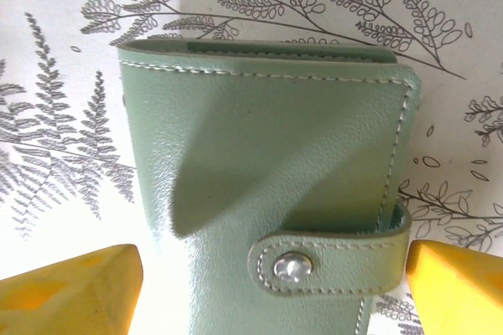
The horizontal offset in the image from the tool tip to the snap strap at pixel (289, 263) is 0.003 meters right.
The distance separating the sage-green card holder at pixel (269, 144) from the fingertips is 0.037 meters.
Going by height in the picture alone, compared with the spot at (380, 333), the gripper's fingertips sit higher.
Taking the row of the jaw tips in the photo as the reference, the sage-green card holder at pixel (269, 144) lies above it.
